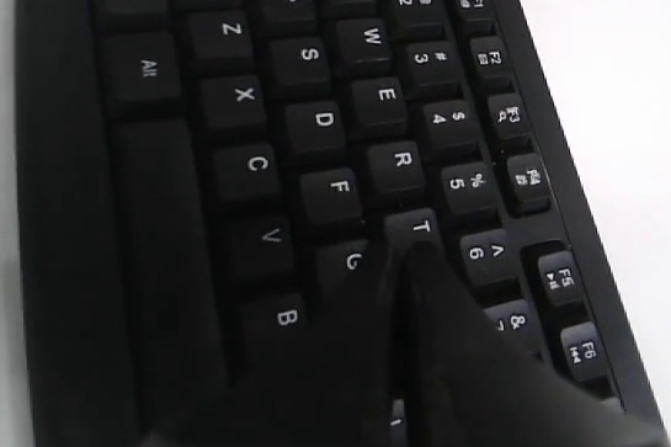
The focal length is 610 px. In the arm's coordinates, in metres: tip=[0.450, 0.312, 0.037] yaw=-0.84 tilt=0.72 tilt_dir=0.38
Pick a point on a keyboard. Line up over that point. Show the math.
Keyboard: at (248, 99)
Spot straight below the gripper: (360, 322)
Gap right in the image ≈ -0.031 m
Gap up in the image ≈ 0.054 m
Image right, in the arm's axes = (cos(yaw), sin(yaw)) = (cos(-0.84), sin(-0.84)) = (0.667, -0.745)
Image up, in the arm's axes = (-sin(yaw), cos(yaw)) = (0.745, 0.667)
Move = gap right × image right + gap up × image up = -0.031 × (0.667, -0.745) + 0.054 × (0.745, 0.667) = (0.020, 0.059) m
Goal = tip + move = (0.450, 0.312) + (0.020, 0.059) = (0.470, 0.371) m
Length of the move = √(0.020² + 0.059²) = 0.062 m
Lined up to begin with (within 0.02 m)? 0.062 ≥ 0.02, so no
